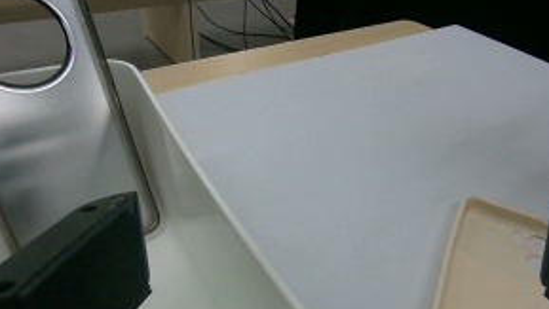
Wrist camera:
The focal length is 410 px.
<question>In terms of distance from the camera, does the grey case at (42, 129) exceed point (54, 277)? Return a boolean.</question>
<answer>True</answer>
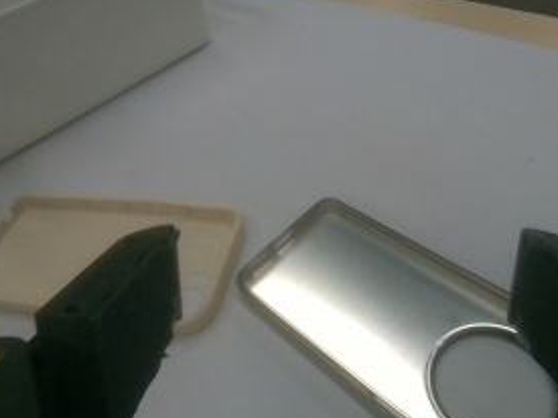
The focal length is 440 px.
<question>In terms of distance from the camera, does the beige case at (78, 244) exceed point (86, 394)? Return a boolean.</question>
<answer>True</answer>
